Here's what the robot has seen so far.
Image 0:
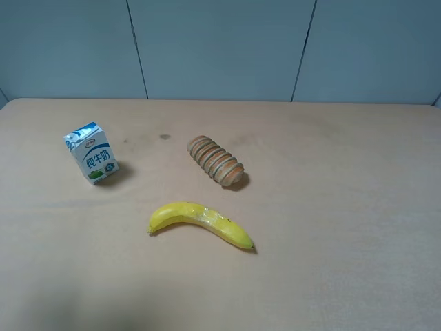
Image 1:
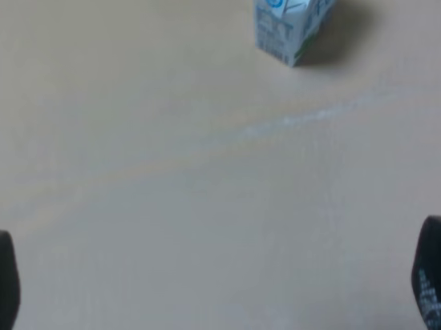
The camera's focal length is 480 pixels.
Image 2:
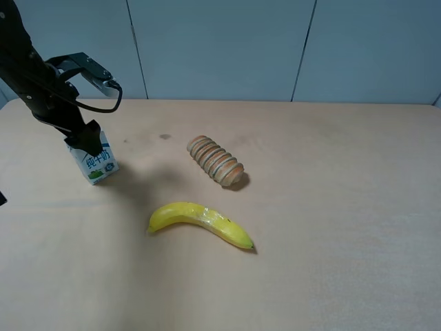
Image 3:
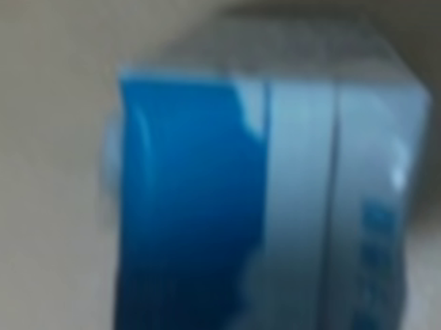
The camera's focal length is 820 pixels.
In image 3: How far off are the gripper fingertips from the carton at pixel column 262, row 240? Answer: 2.0 centimetres
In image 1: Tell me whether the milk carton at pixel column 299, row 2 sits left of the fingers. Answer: no
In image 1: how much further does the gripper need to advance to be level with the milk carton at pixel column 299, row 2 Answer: 23.7 centimetres
